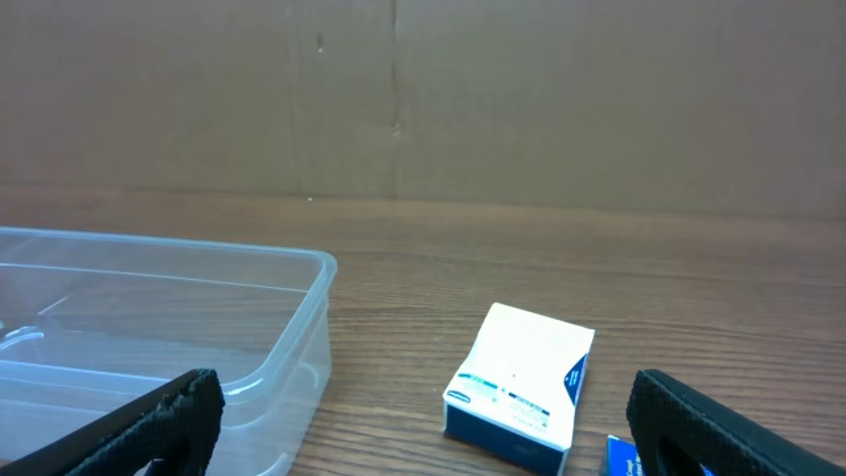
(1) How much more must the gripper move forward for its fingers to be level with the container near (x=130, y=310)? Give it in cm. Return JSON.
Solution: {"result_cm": 23.4}
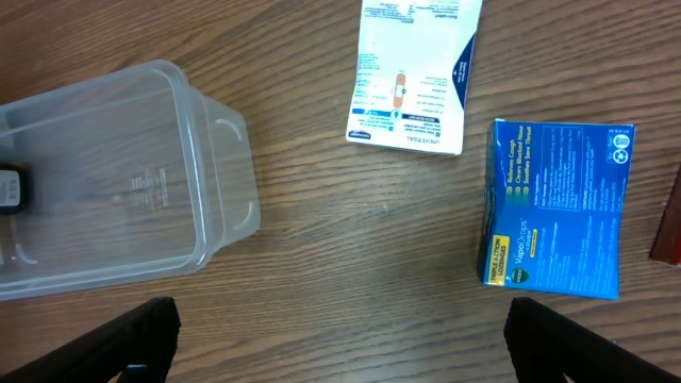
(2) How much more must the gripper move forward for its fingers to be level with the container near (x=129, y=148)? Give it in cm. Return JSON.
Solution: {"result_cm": 24.8}
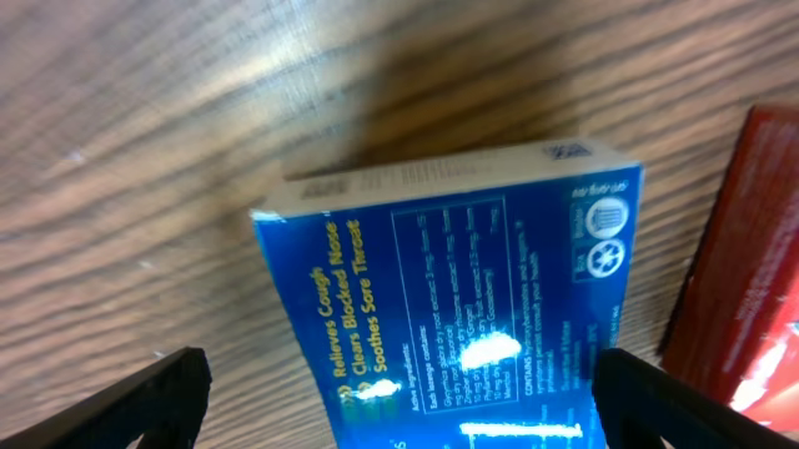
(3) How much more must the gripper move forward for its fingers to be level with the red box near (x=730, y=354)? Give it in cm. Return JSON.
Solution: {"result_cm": 1.6}
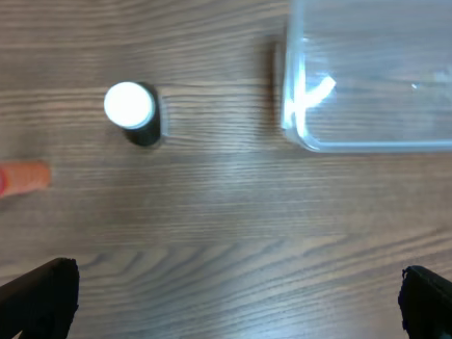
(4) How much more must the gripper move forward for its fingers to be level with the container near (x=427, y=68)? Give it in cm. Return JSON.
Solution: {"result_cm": 29.4}
